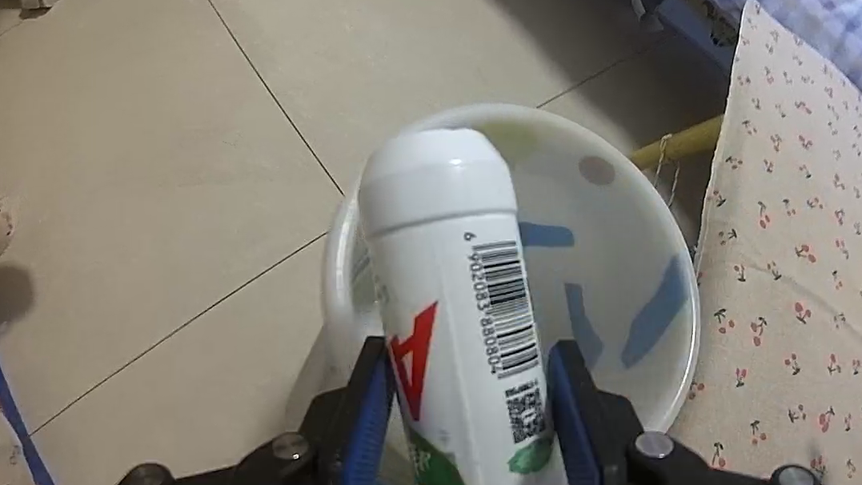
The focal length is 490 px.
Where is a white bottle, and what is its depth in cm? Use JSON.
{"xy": [439, 198], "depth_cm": 9.9}
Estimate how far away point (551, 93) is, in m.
0.685
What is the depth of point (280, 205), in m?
0.502
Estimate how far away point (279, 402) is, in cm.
42.7
